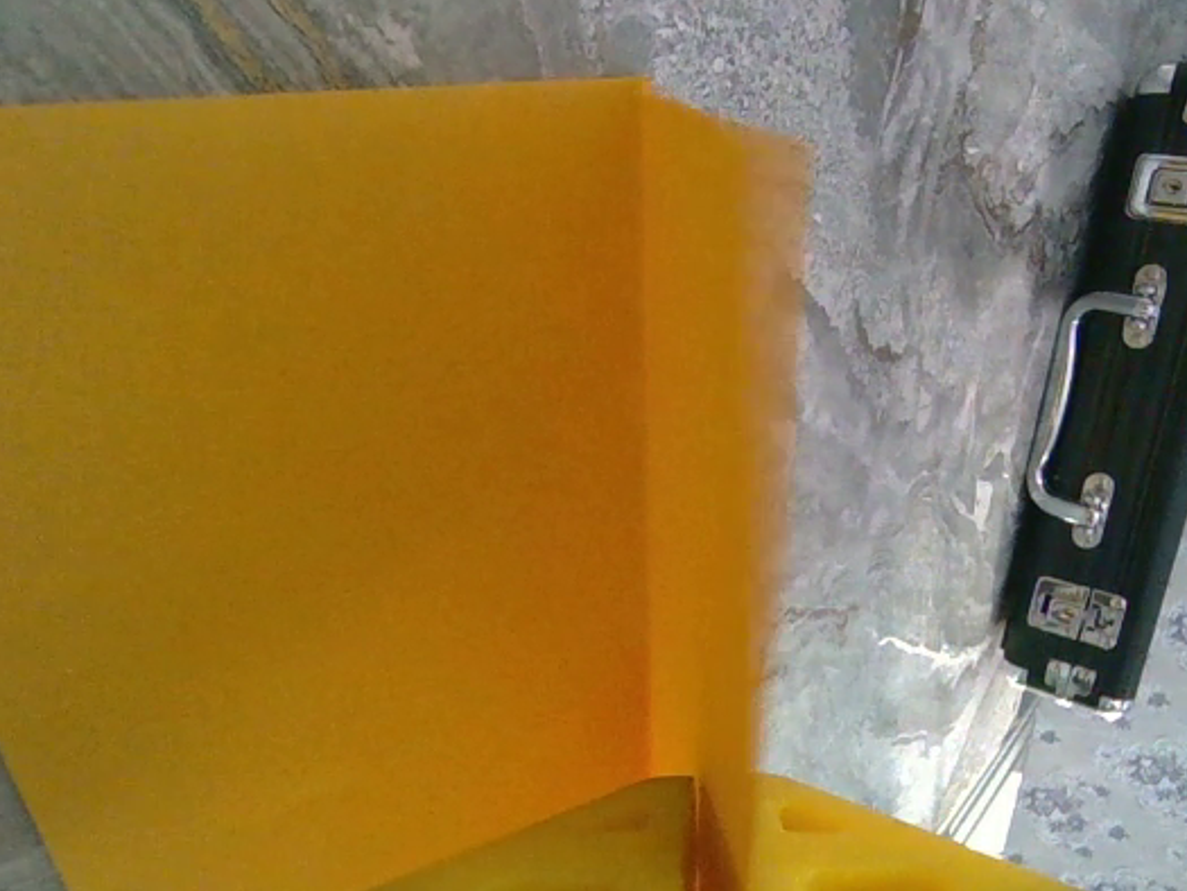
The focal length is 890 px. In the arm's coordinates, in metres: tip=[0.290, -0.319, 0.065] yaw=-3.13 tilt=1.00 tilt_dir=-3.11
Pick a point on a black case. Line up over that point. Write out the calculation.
Black case: at (1081, 600)
Spot straight below the gripper: (423, 684)
Offset right in the image ≈ 0.346 m
Offset up in the image ≈ -0.155 m, after correcting for the viewing angle (in raw pixels, the point is above the landing spot)
Image right, in the arm's axes = (cos(yaw), sin(yaw)) = (cos(-3.13), sin(-3.13)) = (-1.000, -0.012)
Image up, in the arm's axes = (-sin(yaw), cos(yaw)) = (0.012, -1.000)
Move = offset right * image right + offset up * image up = 0.346 * (-1.000, -0.012) + (-0.155) * (0.012, -1.000) = (-0.348, 0.151) m
Goal = tip + move = (0.290, -0.319) + (-0.348, 0.151) = (-0.058, -0.168) m
Length of the move = sqrt((-0.348)^2 + 0.151^2) = 0.379 m
Lined up already (within 0.02 m)? 0.379 >= 0.02, so no
